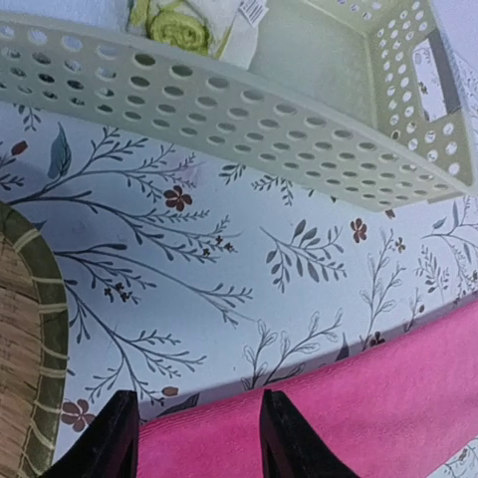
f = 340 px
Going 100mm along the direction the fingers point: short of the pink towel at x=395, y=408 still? no
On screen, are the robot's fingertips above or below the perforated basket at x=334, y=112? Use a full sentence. In the frame, the robot's fingertips are below the perforated basket at x=334, y=112.
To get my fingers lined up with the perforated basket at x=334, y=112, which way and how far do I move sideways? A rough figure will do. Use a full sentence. Measured left/right from the fingertips, the perforated basket at x=334, y=112 sits 5cm right.
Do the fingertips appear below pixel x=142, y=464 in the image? No.
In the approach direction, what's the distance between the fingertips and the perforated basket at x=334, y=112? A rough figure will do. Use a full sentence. Ignoring sideways offset, the perforated basket at x=334, y=112 is ahead of the fingertips along the gripper's axis by 7cm.
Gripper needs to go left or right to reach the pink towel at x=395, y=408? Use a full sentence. To reach the pink towel at x=395, y=408, the hand has to go right.
